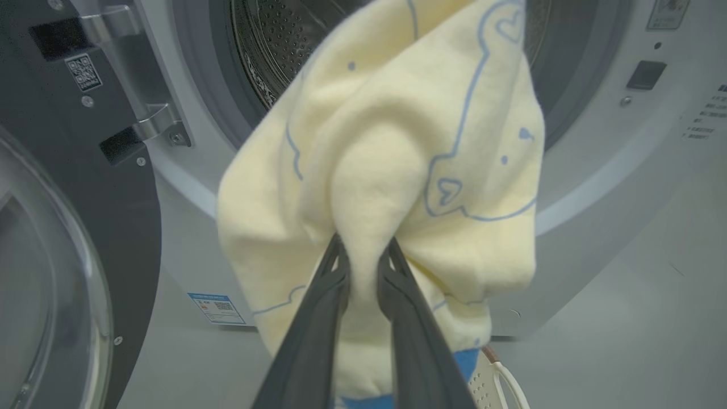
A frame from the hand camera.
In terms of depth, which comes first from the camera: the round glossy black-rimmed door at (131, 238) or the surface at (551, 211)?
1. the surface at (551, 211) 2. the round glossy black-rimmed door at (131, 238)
2
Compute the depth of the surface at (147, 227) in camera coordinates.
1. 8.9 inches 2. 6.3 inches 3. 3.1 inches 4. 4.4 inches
1
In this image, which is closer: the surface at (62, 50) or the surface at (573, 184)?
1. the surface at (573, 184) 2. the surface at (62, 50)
2
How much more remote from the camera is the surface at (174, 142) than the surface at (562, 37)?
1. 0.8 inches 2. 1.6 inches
2
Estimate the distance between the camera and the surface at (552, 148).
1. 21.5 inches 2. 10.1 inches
2
